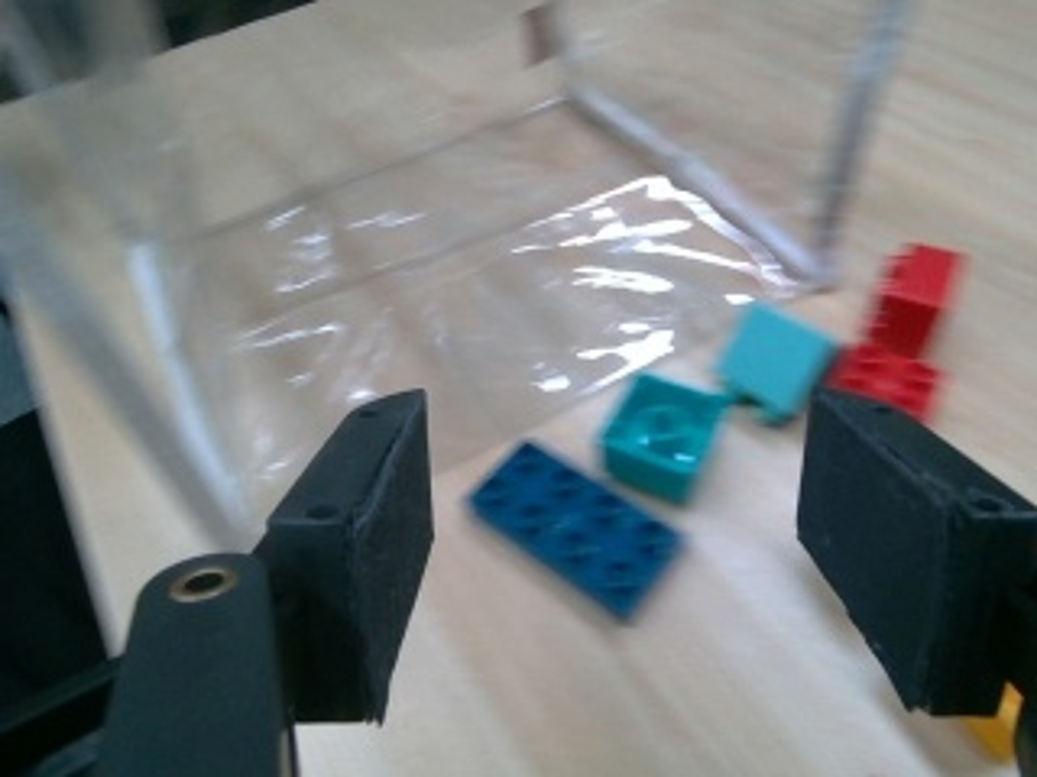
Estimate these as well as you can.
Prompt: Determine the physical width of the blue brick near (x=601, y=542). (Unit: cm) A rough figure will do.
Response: 3 cm

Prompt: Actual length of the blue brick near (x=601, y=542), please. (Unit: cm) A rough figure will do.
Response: 6 cm

